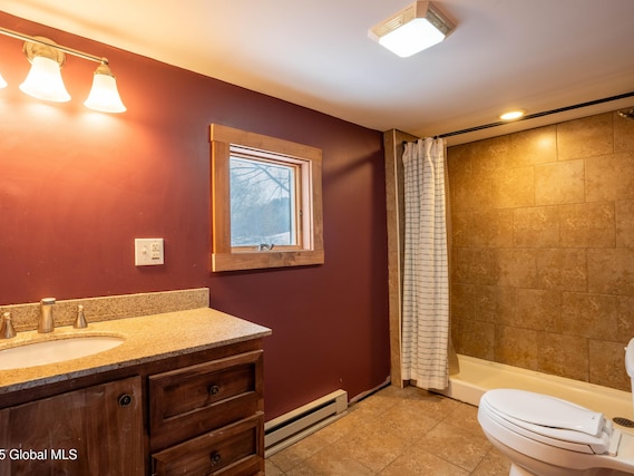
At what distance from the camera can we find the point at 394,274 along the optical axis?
2.63 m

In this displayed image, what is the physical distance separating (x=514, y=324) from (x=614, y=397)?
718 mm

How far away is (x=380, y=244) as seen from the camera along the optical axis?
2628mm

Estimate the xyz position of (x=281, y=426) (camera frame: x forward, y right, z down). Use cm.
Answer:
(192, -20, 106)

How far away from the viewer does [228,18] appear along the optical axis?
1.30 metres

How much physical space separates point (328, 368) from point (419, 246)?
1.09 meters

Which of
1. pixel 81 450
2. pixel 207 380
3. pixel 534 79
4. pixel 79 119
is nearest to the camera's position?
pixel 81 450

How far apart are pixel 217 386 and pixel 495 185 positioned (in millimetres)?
2652

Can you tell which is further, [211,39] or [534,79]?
[534,79]

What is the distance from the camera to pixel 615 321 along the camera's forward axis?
226cm

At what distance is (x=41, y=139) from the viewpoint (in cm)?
129

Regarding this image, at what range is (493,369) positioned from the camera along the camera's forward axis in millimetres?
2750

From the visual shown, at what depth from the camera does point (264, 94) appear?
194 cm

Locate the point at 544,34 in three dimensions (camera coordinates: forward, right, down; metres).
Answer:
(1.41, 0.95, -0.86)

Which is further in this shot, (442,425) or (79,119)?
(442,425)

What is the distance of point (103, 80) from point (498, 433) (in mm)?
2106

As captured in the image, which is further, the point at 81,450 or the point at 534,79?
the point at 534,79

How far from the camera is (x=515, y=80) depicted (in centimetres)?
183

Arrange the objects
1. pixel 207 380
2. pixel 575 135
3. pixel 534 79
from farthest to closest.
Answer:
pixel 575 135, pixel 534 79, pixel 207 380

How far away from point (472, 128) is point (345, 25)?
1.50 m

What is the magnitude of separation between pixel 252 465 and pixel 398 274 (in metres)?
1.74

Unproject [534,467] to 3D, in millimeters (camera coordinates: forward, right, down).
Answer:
(1317, 852, 900)

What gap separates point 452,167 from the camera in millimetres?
3091
